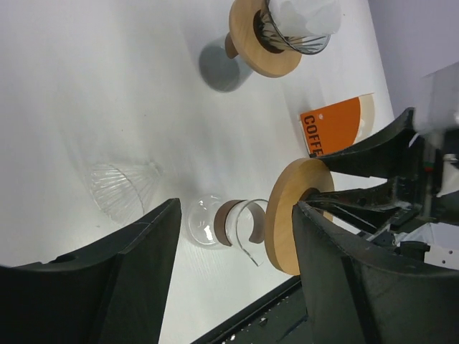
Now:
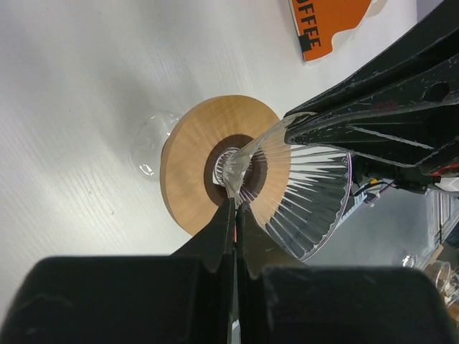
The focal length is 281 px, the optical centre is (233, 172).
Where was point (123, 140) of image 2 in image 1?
[186, 212]
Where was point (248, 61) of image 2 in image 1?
[273, 168]
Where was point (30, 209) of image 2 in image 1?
hidden
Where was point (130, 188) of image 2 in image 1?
[184, 248]
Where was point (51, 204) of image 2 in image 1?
hidden
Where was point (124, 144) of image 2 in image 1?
[186, 215]
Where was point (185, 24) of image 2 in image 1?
[234, 143]
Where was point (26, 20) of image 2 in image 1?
[148, 136]
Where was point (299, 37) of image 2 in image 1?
[309, 155]
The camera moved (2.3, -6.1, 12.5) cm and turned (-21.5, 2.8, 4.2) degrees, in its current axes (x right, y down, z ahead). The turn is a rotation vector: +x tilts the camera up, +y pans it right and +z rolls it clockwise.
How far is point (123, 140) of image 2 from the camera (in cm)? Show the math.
Same point in image 1: (186, 212)
Lens distortion: small
Without the rotation = (186, 212) rotated by (21.5, -2.8, -4.2) degrees = (170, 109)
Disparity in x = 170 - 123 = 47 px
Pixels from centre = 170 - 233 = -63 px
Depth = (focal length * move right - pixels from centre * move ahead) / disparity = (281 * 2.3 - (-63) * 12.5) / 47 = (646.3 - (-787.5)) / 47 = 1433.8 / 47 = 30.5 cm
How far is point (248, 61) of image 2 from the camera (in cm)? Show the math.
Same point in image 1: (273, 168)
Lens distortion: small
Without the rotation = (273, 168) rotated by (21.5, -2.8, -4.2) degrees = (257, 54)
Disparity in x = 257 - 248 = 9 px, too small to triangulate
Depth: about 38.0 cm
